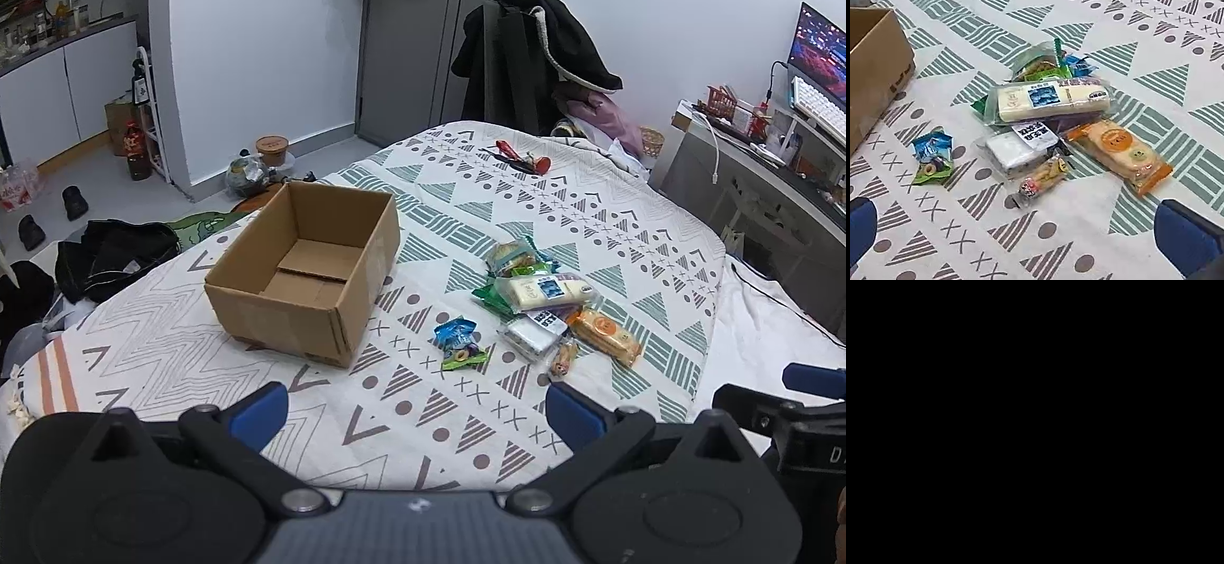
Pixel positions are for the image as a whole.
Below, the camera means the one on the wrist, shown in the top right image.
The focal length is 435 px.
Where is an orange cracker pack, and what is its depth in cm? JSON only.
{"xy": [1124, 156], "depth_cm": 39.1}
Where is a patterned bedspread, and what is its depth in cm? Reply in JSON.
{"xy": [1205, 40], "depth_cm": 54.8}
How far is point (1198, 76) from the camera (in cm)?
49.5
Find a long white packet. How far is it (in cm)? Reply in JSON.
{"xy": [1052, 101], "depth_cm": 42.9}
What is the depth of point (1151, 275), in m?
0.32
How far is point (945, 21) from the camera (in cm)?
66.8
